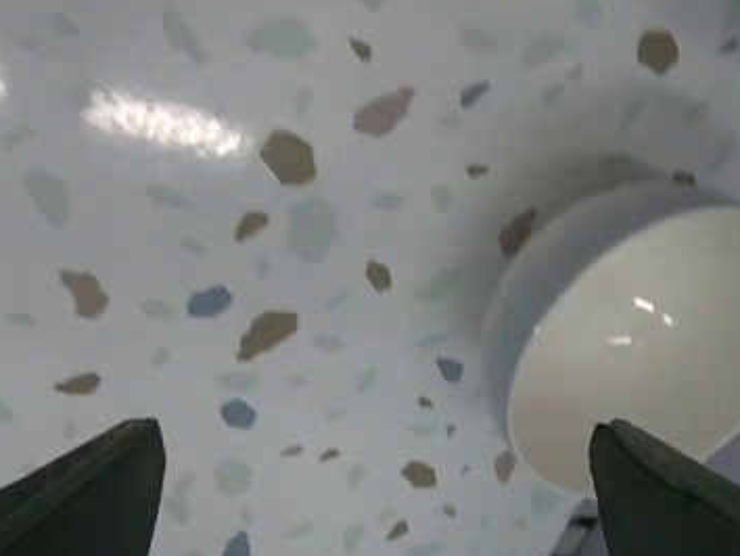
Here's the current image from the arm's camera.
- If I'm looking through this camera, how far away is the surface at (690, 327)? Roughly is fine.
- Close to 33 cm.
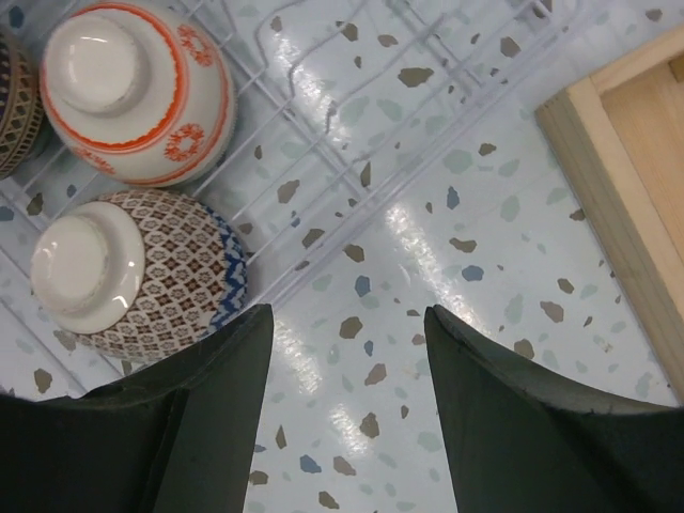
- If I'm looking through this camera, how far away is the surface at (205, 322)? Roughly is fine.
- Close to 24 cm.
